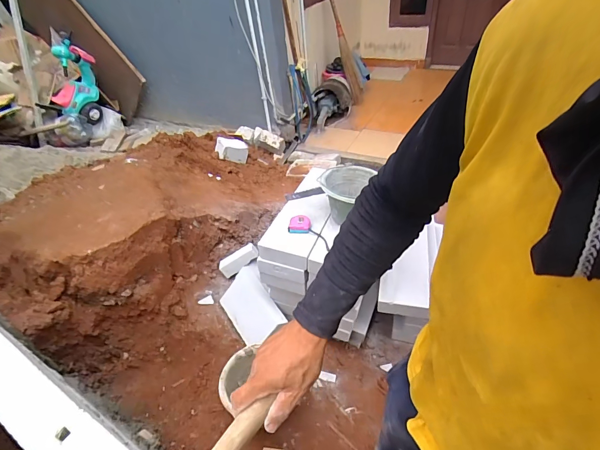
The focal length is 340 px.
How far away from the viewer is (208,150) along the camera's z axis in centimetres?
240.2

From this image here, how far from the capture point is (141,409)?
1385mm

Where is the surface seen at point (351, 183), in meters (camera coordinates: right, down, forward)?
(0.220, -0.175, 1.464)

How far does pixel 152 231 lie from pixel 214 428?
85.6 centimetres

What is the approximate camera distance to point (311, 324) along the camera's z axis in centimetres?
44.5

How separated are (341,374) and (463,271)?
1.403m

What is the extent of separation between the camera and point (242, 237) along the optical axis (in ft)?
6.287

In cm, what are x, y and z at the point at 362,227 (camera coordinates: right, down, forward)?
(8.0, 0.4, 44.4)

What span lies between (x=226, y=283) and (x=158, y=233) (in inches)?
17.07

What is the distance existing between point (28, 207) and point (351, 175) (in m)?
1.844

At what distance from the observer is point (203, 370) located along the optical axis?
1497mm

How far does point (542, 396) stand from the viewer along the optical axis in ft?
0.672

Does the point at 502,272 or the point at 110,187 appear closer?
the point at 502,272

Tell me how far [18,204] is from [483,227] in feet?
8.209

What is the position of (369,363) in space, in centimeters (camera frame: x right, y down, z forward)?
(31.7, 63.0, 156.0)

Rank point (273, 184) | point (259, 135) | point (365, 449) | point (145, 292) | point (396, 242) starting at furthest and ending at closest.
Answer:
1. point (259, 135)
2. point (273, 184)
3. point (145, 292)
4. point (365, 449)
5. point (396, 242)

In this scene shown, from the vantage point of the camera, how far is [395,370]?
607 mm

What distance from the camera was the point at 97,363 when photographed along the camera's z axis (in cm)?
147.3

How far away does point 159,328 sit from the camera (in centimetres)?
152.3

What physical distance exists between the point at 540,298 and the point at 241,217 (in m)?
1.798

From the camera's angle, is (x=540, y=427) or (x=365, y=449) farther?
(x=365, y=449)

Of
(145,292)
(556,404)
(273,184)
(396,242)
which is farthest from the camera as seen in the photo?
(273,184)

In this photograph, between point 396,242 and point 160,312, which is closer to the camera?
point 396,242
